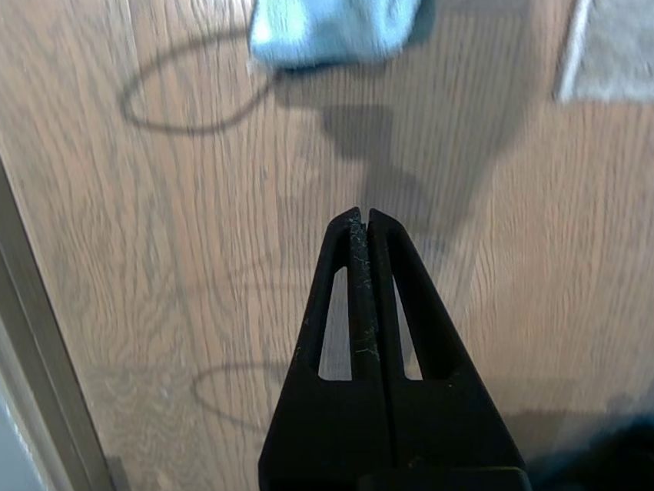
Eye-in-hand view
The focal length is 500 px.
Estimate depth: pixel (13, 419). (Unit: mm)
~420 millimetres.
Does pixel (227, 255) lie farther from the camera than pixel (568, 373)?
No.
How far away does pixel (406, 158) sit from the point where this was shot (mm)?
~372 millimetres.
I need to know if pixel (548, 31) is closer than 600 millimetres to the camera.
Yes.
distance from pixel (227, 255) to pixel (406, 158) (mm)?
~165 millimetres.
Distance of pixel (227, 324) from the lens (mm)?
~458 millimetres.
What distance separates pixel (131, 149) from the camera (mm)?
~368 millimetres.
